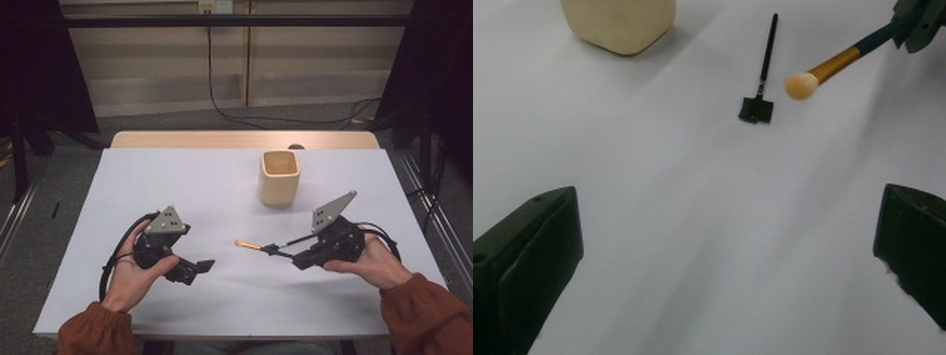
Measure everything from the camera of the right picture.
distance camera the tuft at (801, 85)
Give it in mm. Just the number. 132
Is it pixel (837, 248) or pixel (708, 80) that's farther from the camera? pixel (708, 80)
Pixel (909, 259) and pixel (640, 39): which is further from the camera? pixel (640, 39)
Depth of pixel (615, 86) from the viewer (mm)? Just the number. 264
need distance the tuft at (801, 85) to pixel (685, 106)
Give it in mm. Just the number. 139
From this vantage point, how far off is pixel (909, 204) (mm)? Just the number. 81
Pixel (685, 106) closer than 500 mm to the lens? Yes.
